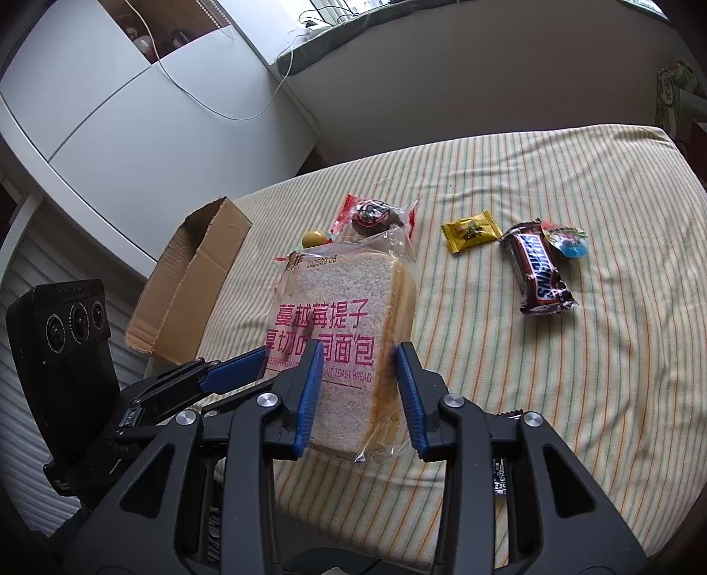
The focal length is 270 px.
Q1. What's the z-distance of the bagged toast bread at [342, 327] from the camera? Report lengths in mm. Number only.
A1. 123

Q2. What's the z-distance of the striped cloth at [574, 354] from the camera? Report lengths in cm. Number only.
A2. 12.4

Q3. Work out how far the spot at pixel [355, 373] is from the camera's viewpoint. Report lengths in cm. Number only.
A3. 11.2

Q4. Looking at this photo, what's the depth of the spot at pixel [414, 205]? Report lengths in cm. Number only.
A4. 23.6

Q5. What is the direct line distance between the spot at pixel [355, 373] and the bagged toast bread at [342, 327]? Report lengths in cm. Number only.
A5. 2.2

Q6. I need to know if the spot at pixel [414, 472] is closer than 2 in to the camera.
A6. nope

